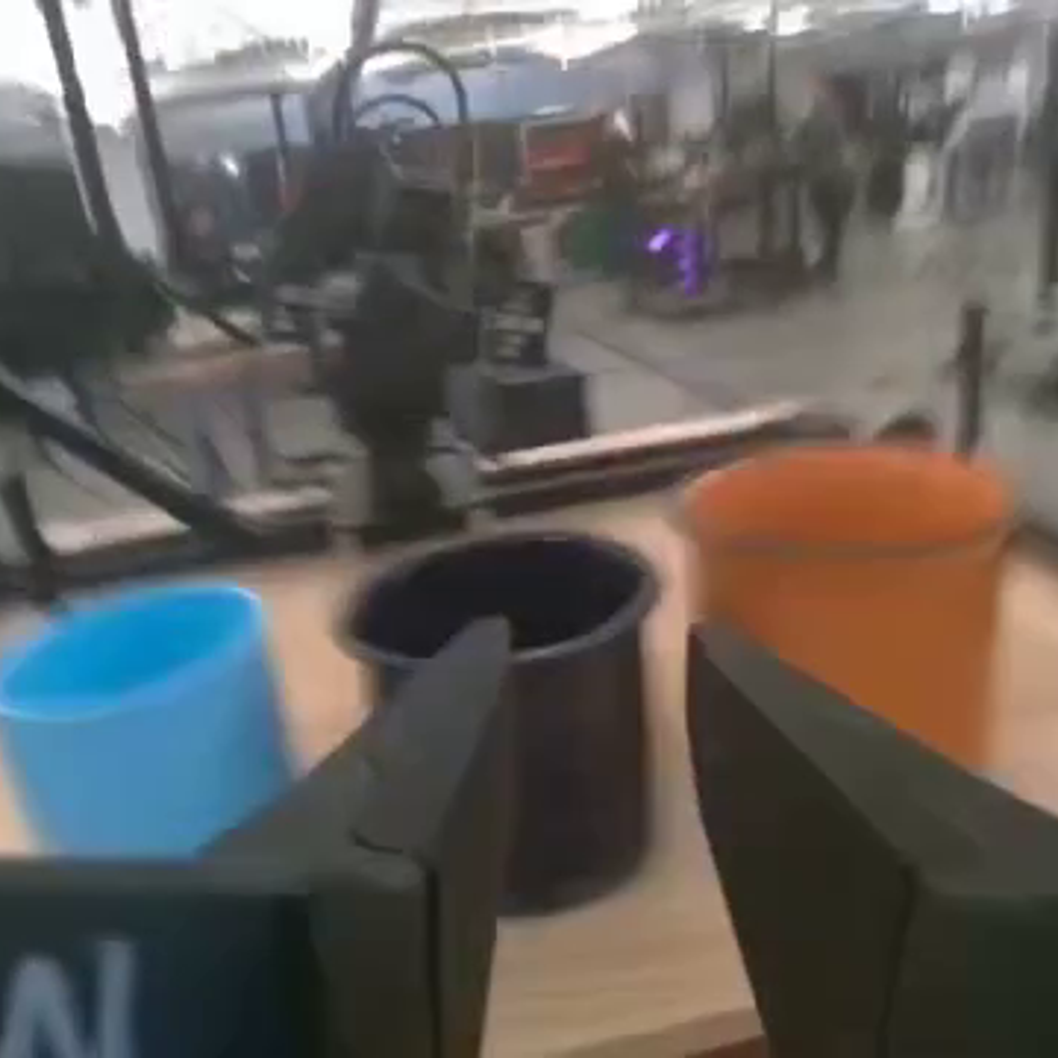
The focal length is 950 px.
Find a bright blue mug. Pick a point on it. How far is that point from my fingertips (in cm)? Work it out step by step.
Where the fingertips would meet: at (581, 688), depth ≈ 10.9 cm
Bright blue mug: at (133, 700), depth ≈ 26.7 cm
Ahead = object depth - fingertip depth = 26.7 - 10.9 = 15.8 cm
Right of the fingertips ≈ -11.1 cm
Down from the fingertips ≈ 3.1 cm
Straight-line distance = sqrt(ahead^2 + right^2 + down^2) = sqrt(15.8^2 + (-11.1)^2 + 3.1^2) = 19.6 cm
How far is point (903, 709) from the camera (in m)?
0.294
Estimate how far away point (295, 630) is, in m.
0.654
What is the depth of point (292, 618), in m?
0.673
